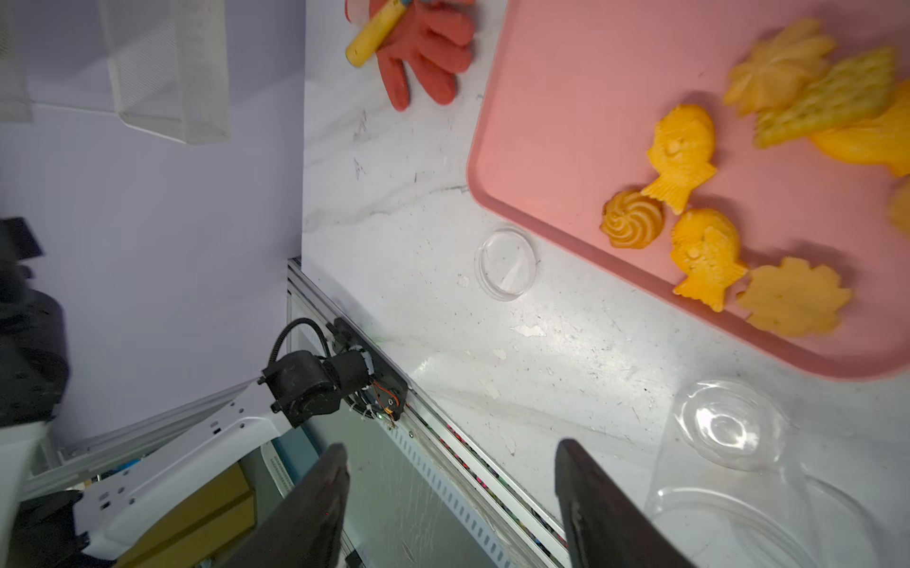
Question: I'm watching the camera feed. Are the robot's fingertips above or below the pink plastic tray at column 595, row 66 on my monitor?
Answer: below

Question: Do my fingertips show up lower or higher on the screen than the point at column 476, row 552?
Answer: higher

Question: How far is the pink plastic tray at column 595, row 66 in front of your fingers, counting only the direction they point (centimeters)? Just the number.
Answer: 22.0

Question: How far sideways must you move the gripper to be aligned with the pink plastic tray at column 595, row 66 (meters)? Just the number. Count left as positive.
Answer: -0.108

